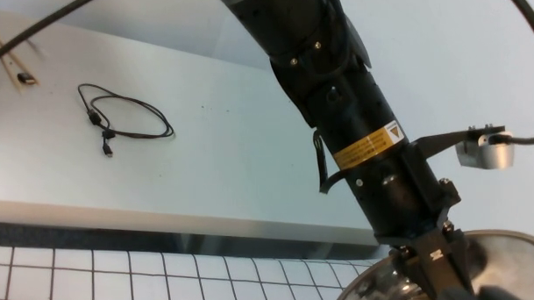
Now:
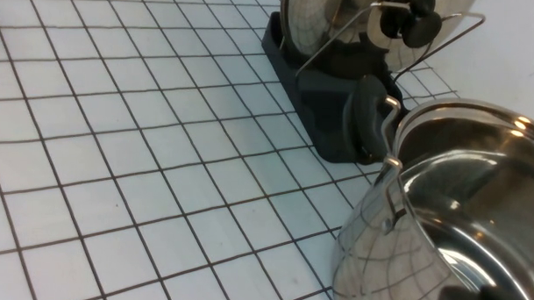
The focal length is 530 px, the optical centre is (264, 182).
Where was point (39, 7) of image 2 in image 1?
out of view
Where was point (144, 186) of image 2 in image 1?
out of view
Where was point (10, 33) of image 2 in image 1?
out of view
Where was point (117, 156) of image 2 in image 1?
out of view
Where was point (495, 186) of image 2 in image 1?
out of view
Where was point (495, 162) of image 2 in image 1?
out of view
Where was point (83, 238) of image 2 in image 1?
out of view
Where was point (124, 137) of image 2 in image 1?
out of view
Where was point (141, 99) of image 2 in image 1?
out of view
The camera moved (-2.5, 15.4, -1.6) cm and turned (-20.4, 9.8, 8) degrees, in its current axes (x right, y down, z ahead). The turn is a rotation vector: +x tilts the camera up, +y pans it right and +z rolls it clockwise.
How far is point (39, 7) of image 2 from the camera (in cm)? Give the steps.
In image 1: out of view, so can't triangulate
Estimated depth ≈ 54.9 cm
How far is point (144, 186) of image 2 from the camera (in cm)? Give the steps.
In image 1: out of view, so can't triangulate
Estimated depth ≈ 44.3 cm
